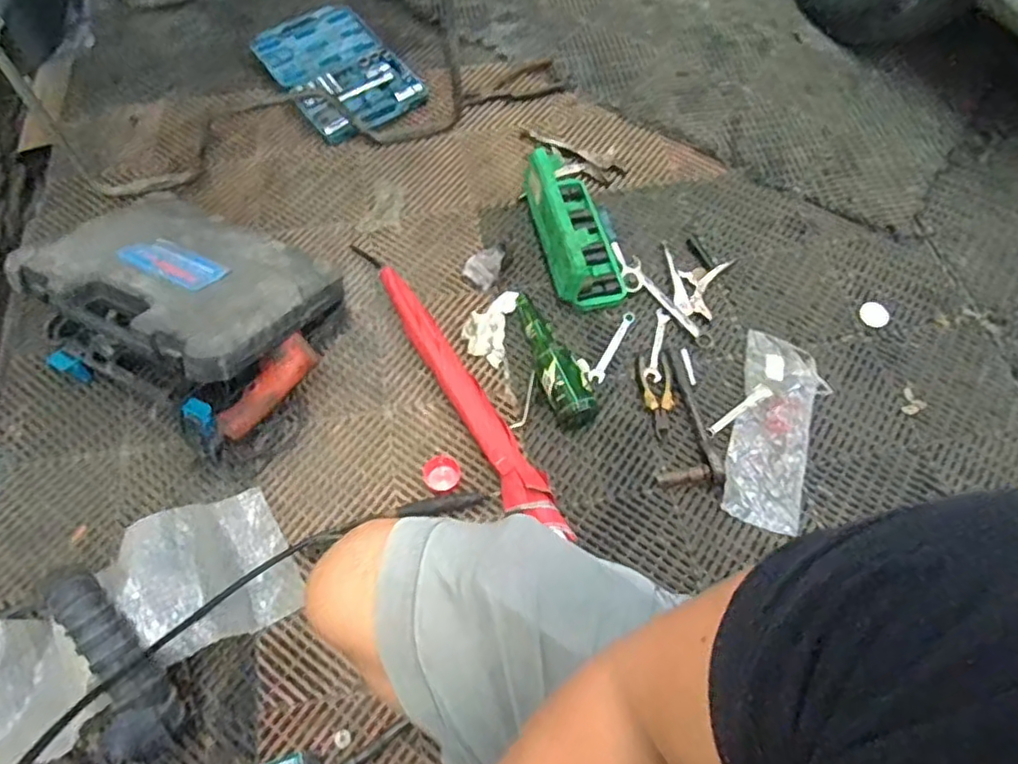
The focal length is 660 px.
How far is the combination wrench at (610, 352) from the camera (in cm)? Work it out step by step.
Edges: (629, 312), (593, 382)
Real size across the line of sight ~ 13.2 cm
Size in pixels = sqrt((629 - 593)**2 + (382 - 312)**2) = 79 px
Distance from the camera = focal length * real size / size in pixels = 660 * 13.2 / 79 = 110.3 cm
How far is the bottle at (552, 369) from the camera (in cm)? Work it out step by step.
Edges: (519, 293), (585, 424)
Real size across the line of sight ~ 23.5 cm
Size in pixels = sqrt((585 - 519)**2 + (424 - 293)**2) = 147 px
Distance from the camera = focal length * real size / size in pixels = 660 * 23.5 / 147 = 105.5 cm
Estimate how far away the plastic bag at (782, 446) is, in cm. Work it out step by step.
Edges: (792, 343), (758, 527)
Real size across the line of sight ~ 29.1 cm
Size in pixels = sqrt((792 - 758)**2 + (527 - 343)**2) = 187 px
Distance from the camera = focal length * real size / size in pixels = 660 * 29.1 / 187 = 102.7 cm
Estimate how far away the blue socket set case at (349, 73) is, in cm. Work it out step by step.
Edges: (297, 16), (386, 125)
Real size across the line of sight ~ 29.4 cm
Size in pixels = sqrt((386 - 297)**2 + (125 - 16)**2) = 141 px
Distance from the camera = focal length * real size / size in pixels = 660 * 29.4 / 141 = 137.6 cm
